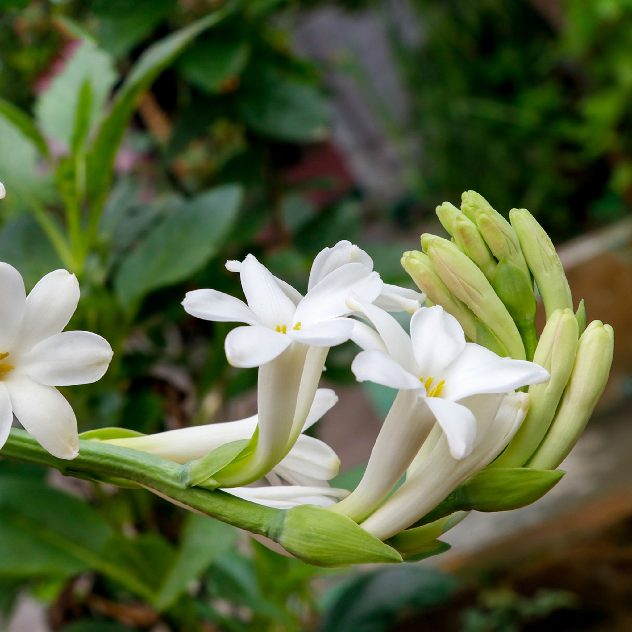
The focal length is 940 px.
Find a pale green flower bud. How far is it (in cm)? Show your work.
Position in the image: (546, 392)
Edges: (517, 466), (571, 309)
Size in pixels = √((571 − 517)² + (466 − 309)²) = 166 px
True size ≈ 3.3 cm
Depth = focal length × true size ÷ size in pixels = 940 × 3.3 ÷ 166 = 18.7 cm
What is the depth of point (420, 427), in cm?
17.8
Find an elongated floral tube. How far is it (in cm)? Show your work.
Position in the image: (449, 468)
Edges: (374, 535), (525, 393)
Size in pixels = √((525 − 374)² + (535 − 393)²) = 207 px
True size ≈ 3.9 cm
Depth = focal length × true size ÷ size in pixels = 940 × 3.9 ÷ 207 = 17.7 cm
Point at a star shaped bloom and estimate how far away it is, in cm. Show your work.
Position in the image: (440, 367)
Edges: (349, 303), (545, 381)
Size in pixels = √((545 − 349)² + (381 − 303)²) = 211 px
True size ≈ 3.8 cm
Depth = focal length × true size ÷ size in pixels = 940 × 3.8 ÷ 211 = 16.9 cm
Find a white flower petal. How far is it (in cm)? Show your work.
Position in the image: (488, 373)
Edges: (445, 375), (547, 372)
Size in pixels = √((547 − 445)² + (375 − 372)²) = 102 px
True size ≈ 1.8 cm
Depth = focal length × true size ÷ size in pixels = 940 × 1.8 ÷ 102 = 16.6 cm
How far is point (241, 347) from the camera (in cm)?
15.8
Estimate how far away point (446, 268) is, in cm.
19.3
